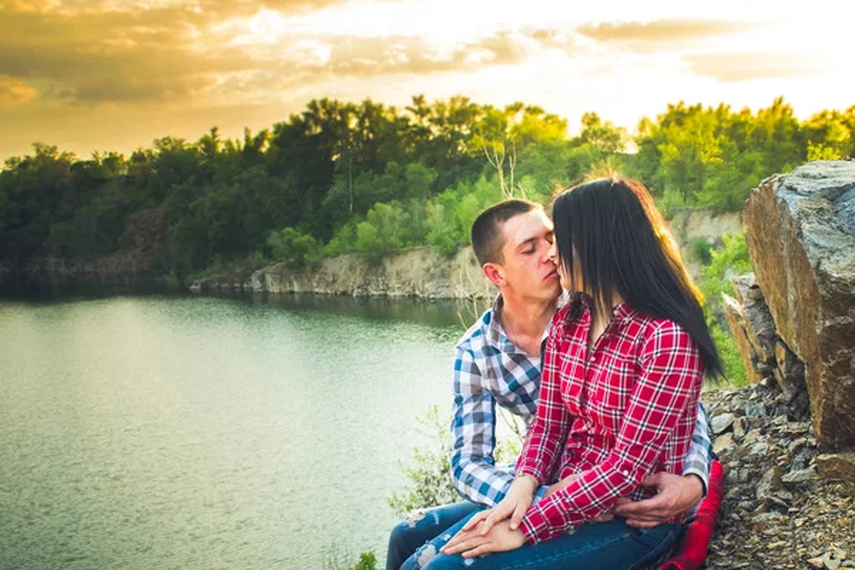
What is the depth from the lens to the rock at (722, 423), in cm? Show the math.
Opposite edges: (709, 421), (733, 421)
Physical size across the line of sight ≈ 14.6 cm
Size in pixels = 733 - 709 = 24 px
Focal length ≈ 800 px
Distance = focal length × physical size / size in pixels = 800 × 14.6 / 24 = 486.7 cm
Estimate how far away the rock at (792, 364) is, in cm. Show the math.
Opposite edges: (780, 338), (787, 389)
Physical size across the line of sight ≈ 29.4 cm
Size in pixels = √((787 - 780)² + (389 - 338)²) = 51 px
Distance = focal length × physical size / size in pixels = 800 × 29.4 / 51 = 461.2 cm
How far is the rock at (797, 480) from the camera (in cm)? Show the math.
Opposite edges: (782, 482), (816, 474)
Physical size across the line of sight ≈ 16.6 cm
Size in pixels = √((816 - 782)² + (482 - 474)²) = 35 px
Distance = focal length × physical size / size in pixels = 800 × 16.6 / 35 = 379.4 cm
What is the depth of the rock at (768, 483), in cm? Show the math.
Opposite edges: (756, 497), (781, 471)
Physical size across the line of sight ≈ 17.1 cm
Size in pixels = √((781 - 756)² + (497 - 471)²) = 36 px
Distance = focal length × physical size / size in pixels = 800 × 17.1 / 36 = 380.0 cm
